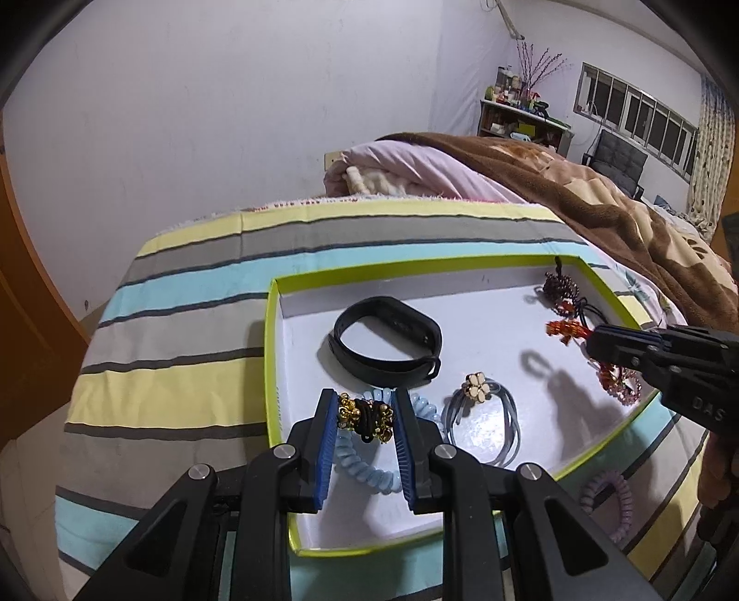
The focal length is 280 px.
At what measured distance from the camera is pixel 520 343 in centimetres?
18.3

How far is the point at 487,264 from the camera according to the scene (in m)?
0.204

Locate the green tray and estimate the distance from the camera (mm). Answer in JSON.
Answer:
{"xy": [270, 351], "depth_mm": 136}

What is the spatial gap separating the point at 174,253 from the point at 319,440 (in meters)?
0.266

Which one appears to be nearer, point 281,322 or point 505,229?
point 281,322

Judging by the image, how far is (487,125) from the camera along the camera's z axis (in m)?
1.763

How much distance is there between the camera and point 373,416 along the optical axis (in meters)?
0.124

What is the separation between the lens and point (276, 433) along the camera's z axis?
0.109 meters

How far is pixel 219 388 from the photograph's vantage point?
0.493 feet

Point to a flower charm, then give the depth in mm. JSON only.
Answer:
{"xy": [477, 386], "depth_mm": 142}

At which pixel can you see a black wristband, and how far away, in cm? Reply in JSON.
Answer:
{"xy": [388, 342], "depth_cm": 17.9}

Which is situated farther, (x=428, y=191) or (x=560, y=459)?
(x=428, y=191)

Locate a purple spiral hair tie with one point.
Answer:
[605,499]

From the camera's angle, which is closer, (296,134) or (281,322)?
(281,322)

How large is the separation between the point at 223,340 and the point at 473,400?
0.532 feet

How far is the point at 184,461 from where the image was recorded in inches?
4.58

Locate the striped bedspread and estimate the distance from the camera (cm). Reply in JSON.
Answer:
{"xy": [194, 323], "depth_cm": 18.2}

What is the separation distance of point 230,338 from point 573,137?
9.053 ft

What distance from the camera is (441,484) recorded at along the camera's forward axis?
7.0 cm

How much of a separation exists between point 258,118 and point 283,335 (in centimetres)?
112.1

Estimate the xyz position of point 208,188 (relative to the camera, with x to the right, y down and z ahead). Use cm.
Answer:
(-62.2, -53.0, 90.0)

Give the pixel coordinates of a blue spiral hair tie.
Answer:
[369, 467]

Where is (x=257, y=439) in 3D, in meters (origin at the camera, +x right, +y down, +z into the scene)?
(-0.057, 0.061, 0.132)
